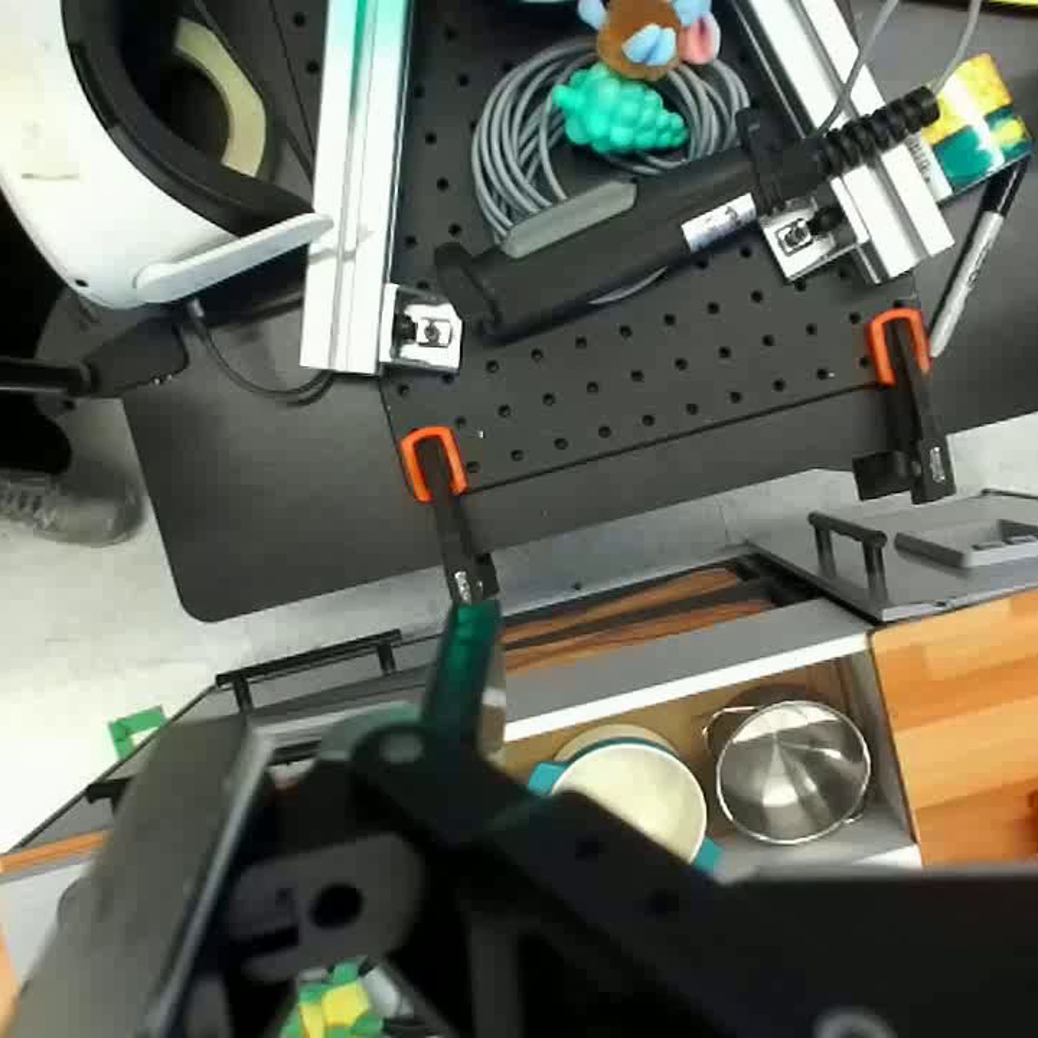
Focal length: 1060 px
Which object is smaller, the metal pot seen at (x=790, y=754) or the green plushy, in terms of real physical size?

The green plushy.

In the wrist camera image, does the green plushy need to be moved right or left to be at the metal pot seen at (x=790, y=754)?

Right.

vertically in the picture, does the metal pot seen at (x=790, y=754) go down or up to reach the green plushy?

Up.

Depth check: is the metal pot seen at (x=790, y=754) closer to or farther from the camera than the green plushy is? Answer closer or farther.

Farther.

